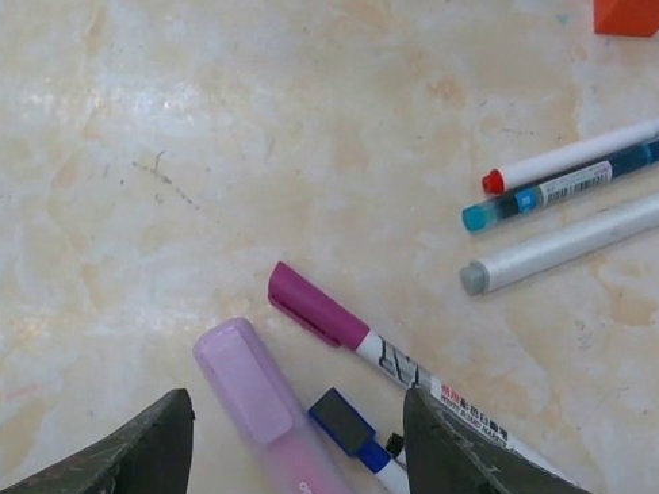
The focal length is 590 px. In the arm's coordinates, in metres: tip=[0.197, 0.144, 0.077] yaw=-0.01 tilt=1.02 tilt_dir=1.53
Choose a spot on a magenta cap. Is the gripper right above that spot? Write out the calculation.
Magenta cap: pixel (318, 305)
Going straight down, the gripper lands at: (291, 411)
Offset right in the image ≈ 0.010 m
Offset up in the image ≈ 0.038 m
Image right, in the arm's axes = (cos(yaw), sin(yaw)) = (cos(-0.01), sin(-0.01)) = (1.000, -0.010)
Image up, in the arm's axes = (-sin(yaw), cos(yaw)) = (0.010, 1.000)
Move = offset right · image right + offset up · image up = 0.010 · (1.000, -0.010) + 0.038 · (0.010, 1.000) = (0.010, 0.038) m
New position = tip + move = (0.197, 0.144) + (0.010, 0.038) = (0.207, 0.182) m
Length of the move = √(0.010² + 0.038²) = 0.039 m
Lined up (within 0.02 m)? 0.039 ≥ 0.02, so no
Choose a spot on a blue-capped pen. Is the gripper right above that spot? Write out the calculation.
Blue-capped pen: pixel (353, 427)
Going straight down, the gripper lands at: (291, 411)
Offset right in the image ≈ 0.021 m
Offset up in the image ≈ -0.006 m
Image right, in the arm's axes = (cos(yaw), sin(yaw)) = (cos(-0.01), sin(-0.01)) = (1.000, -0.010)
Image up, in the arm's axes = (-sin(yaw), cos(yaw)) = (0.010, 1.000)
Move = offset right · image right + offset up · image up = 0.021 · (1.000, -0.010) + (-0.006) · (0.010, 1.000) = (0.021, -0.006) m
New position = tip + move = (0.197, 0.144) + (0.021, -0.006) = (0.218, 0.138) m
Length of the move = √(0.021² + (-0.006)²) = 0.022 m
Lined up (within 0.02 m)? 0.022 ≥ 0.02, so no
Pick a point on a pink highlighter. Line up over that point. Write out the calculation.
Pink highlighter: pixel (321, 489)
Going straight down, the gripper lands at: (291, 411)
Offset right in the image ≈ 0.010 m
Offset up in the image ≈ -0.027 m
Image right, in the arm's axes = (cos(yaw), sin(yaw)) = (cos(-0.01), sin(-0.01)) = (1.000, -0.010)
Image up, in the arm's axes = (-sin(yaw), cos(yaw)) = (0.010, 1.000)
Move = offset right · image right + offset up · image up = 0.010 · (1.000, -0.010) + (-0.027) · (0.010, 1.000) = (0.010, -0.027) m
New position = tip + move = (0.197, 0.144) + (0.010, -0.027) = (0.207, 0.117) m
Length of the move = √(0.010² + (-0.027)²) = 0.029 m
Lined up to begin with (within 0.02 m)? 0.029 ≥ 0.02, so no
